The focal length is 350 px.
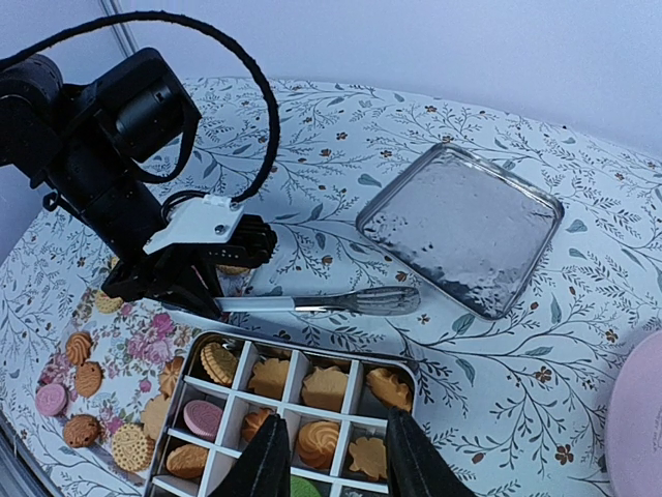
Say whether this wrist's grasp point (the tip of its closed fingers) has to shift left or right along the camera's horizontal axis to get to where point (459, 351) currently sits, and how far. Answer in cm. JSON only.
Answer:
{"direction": "right", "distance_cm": 11.1}

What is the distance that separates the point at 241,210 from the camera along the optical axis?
243 mm

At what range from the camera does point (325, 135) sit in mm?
481

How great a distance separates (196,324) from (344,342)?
0.480ft

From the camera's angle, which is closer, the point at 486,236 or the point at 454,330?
the point at 454,330

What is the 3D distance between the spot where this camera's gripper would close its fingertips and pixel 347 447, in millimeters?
150

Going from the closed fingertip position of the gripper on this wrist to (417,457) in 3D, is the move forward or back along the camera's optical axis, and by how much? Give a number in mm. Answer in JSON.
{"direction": "back", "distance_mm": 27}

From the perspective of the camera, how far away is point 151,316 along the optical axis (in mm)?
345

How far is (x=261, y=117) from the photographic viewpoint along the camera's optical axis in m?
0.535

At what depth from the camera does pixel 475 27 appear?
0.404 meters

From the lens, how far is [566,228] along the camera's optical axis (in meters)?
0.341

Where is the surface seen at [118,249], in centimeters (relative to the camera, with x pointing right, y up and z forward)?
(-16.5, -0.2, 23.8)

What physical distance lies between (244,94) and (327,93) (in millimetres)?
160

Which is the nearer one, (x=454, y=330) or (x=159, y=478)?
(x=159, y=478)

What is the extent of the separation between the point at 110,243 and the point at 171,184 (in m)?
0.260

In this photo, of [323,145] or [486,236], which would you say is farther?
[323,145]

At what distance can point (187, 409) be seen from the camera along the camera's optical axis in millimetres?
246

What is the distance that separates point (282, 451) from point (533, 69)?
550 mm

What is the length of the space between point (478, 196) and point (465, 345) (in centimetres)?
17.9

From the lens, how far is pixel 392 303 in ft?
1.062

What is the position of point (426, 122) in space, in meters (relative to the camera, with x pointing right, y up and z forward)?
(0.135, 0.177, 0.472)

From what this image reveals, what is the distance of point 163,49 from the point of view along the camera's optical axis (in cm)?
63.3

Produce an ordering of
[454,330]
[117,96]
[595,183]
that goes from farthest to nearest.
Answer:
1. [595,183]
2. [454,330]
3. [117,96]

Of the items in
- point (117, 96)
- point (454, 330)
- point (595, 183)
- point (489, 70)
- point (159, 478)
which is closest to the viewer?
point (117, 96)

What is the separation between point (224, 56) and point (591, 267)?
70.3 cm

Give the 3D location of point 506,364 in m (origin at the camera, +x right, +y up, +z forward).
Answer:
(0.153, -0.104, 0.272)

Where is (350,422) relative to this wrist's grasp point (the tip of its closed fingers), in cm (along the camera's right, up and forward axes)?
(1.1, -7.0, 13.0)
